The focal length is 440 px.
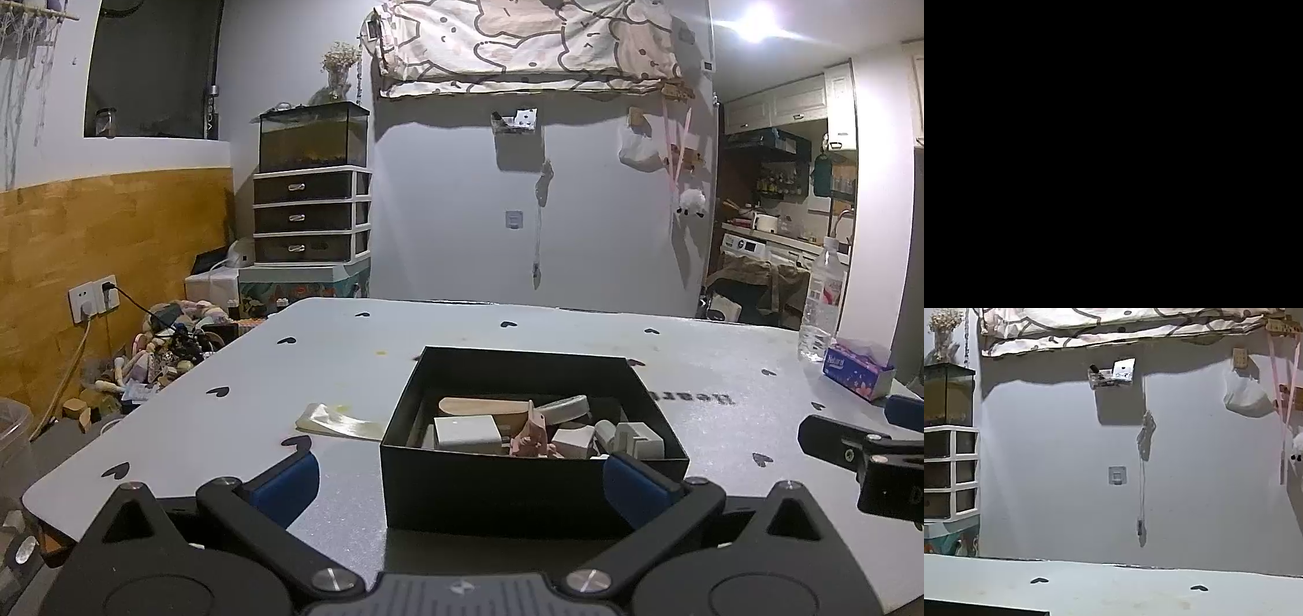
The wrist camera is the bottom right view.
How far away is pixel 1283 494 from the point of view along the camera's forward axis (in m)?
1.280

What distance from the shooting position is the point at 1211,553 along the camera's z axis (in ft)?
4.324

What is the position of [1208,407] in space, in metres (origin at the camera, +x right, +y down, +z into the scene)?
(0.286, -0.173, 1.318)

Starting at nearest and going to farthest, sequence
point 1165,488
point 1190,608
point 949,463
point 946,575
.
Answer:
point 1190,608 < point 946,575 < point 949,463 < point 1165,488

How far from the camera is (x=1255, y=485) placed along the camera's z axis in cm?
129.6

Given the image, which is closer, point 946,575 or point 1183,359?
point 946,575

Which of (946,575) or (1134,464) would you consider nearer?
(946,575)

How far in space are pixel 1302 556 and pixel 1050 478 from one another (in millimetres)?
835

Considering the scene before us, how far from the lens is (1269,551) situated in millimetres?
1285

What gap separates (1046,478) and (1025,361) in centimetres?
39.7

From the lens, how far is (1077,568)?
75.0cm

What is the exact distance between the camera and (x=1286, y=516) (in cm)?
127.9

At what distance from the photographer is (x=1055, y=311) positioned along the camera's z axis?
1.352 m

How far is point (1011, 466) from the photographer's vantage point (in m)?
1.438

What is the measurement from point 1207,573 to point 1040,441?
828 mm

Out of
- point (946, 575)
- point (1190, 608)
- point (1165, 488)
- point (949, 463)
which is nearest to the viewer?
point (1190, 608)

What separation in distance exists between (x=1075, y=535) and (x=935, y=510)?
451mm

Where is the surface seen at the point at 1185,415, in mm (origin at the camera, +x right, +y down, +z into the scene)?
(217, -144, 1333)

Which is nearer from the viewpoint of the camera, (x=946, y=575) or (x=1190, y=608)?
(x=1190, y=608)

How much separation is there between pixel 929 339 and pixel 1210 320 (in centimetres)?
95.9

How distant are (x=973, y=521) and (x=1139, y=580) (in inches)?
34.28

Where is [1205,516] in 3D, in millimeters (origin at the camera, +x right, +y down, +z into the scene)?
(280, 159, 1325)

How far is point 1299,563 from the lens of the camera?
4.157ft
